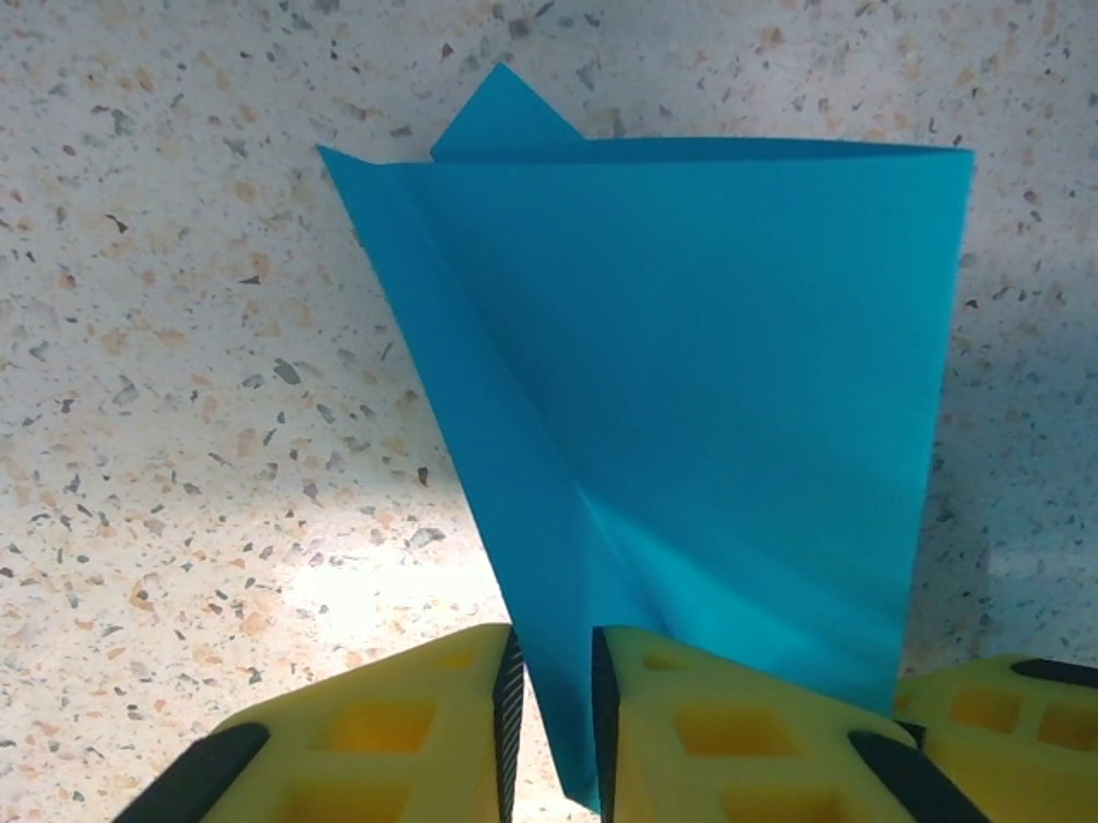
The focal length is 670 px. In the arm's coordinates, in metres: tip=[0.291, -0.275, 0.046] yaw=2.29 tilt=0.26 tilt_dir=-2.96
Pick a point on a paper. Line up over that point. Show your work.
Paper: at (676, 342)
Going straight down, the gripper lands at: (552, 632)
Error right in the image ≈ 0.021 m
Error up in the image ≈ 0.040 m
Image right, in the arm's axes = (cos(yaw), sin(yaw)) = (cos(2.29), sin(2.29)) = (-0.659, 0.752)
Image up, in the arm's axes = (-sin(yaw), cos(yaw)) = (-0.752, -0.659)
Move = error right × image right + error up × image up = 0.021 × (-0.659, 0.752) + 0.040 × (-0.752, -0.659) = (-0.044, -0.011) m
New position = tip + move = (0.291, -0.275) + (-0.044, -0.011) = (0.247, -0.286) m
Length of the move = √((-0.044)² + (-0.011)²) = 0.045 m
Lined up before the move (within 0.02 m)? 0.045 ≥ 0.02, so no
